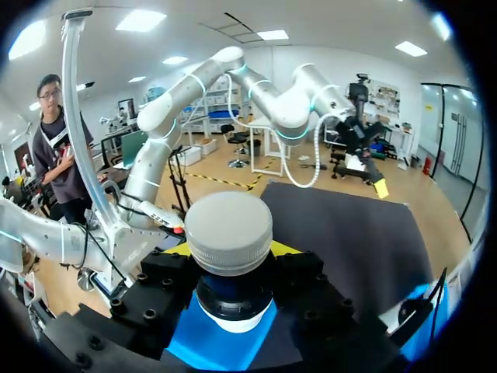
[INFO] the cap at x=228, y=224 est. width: 40 mm
